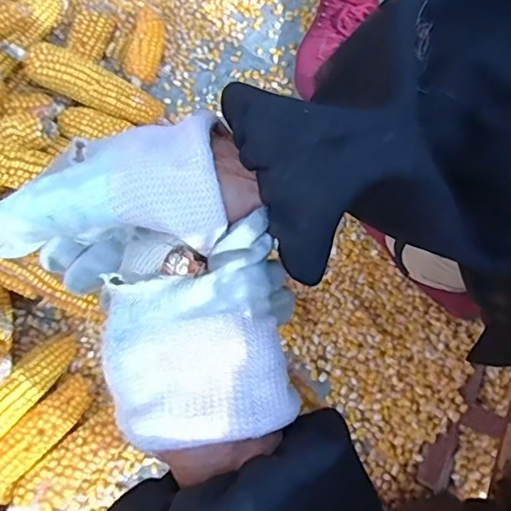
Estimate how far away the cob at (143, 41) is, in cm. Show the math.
Opposite edges: (157, 14), (133, 81)
Real span ≈ 9.6 cm
Apparent span = √((157 - 133)² + (81 - 14)²) = 71 px
Focal length ≈ 530 px
Distance from the camera = focal length × real span / apparent span = 530 × 9.6 / 71 = 71.7 cm
